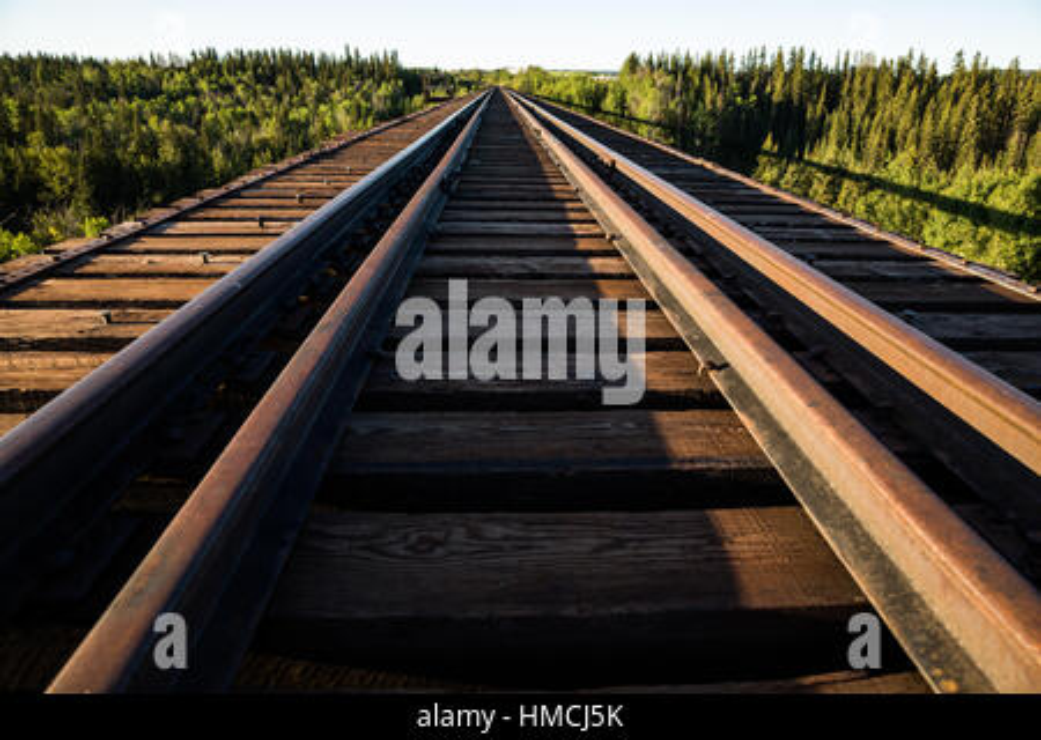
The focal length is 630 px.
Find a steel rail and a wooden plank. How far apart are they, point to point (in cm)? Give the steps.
Steel rail: at (257, 468), depth ~ 79.5 cm
Wooden plank: at (563, 586), depth ~ 81.8 cm
Difference across the image ~ 42.1 cm
Depth difference = 81.8 - 79.5 = 2.3 cm
Total distance = sqrt(difference across the image**2 + depth difference**2) = sqrt(42.1**2 + 2.3**2) = 42.2 cm
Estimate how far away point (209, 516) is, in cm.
70.5
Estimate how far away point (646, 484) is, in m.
1.015
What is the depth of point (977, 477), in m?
0.986
